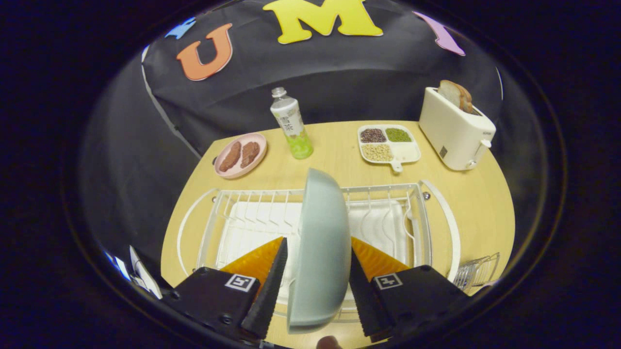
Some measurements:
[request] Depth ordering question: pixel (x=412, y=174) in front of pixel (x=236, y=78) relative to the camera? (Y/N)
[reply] Y
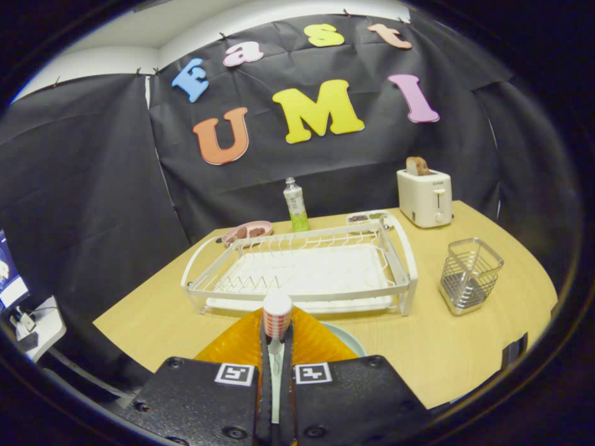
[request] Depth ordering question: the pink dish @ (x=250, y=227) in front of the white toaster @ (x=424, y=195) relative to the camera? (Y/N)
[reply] N
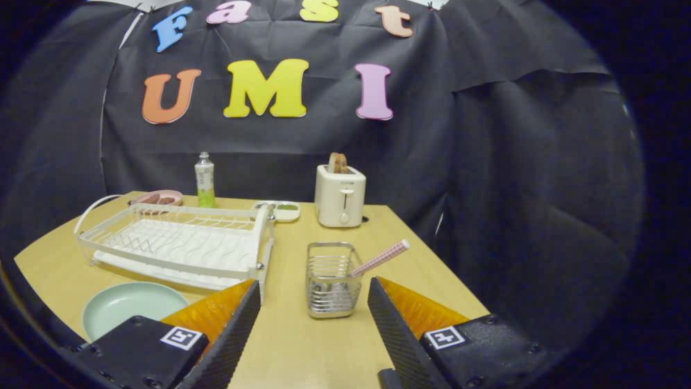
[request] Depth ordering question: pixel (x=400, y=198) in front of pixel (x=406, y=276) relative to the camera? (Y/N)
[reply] N
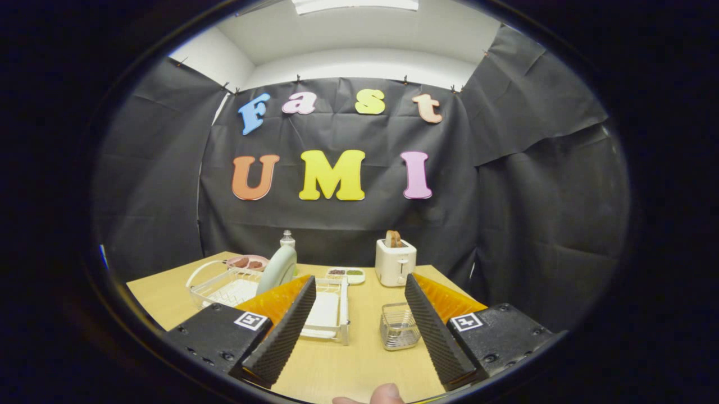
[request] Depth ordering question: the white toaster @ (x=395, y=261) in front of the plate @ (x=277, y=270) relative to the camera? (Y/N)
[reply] N
